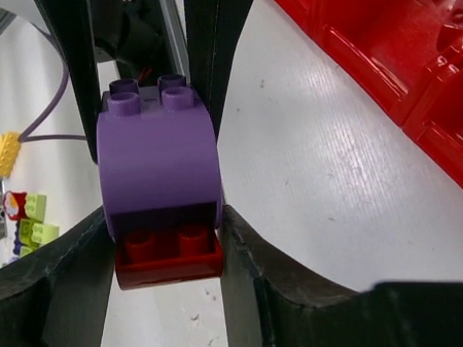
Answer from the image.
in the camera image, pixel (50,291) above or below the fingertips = below
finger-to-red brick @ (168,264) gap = 0.031 m
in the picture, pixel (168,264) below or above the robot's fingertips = below
